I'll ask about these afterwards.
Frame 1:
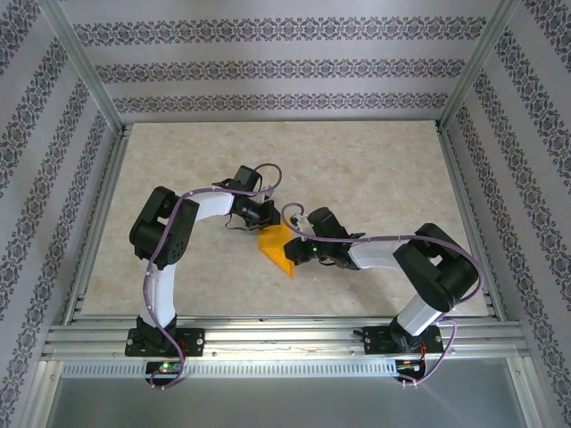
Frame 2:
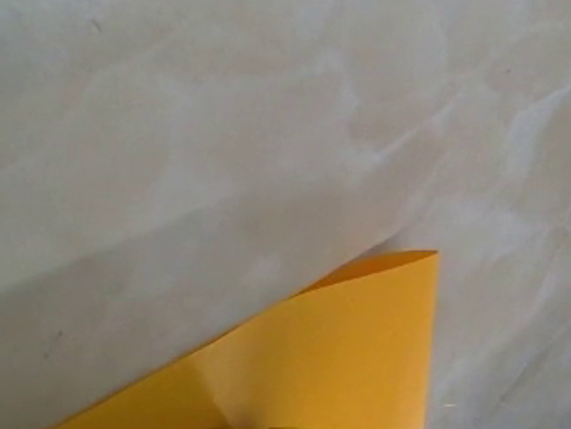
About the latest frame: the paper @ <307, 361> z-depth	0.094 m.
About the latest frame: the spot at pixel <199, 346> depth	0.081 m.
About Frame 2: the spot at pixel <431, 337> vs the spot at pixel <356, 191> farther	The spot at pixel <431, 337>.
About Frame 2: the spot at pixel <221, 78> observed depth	0.071 m.
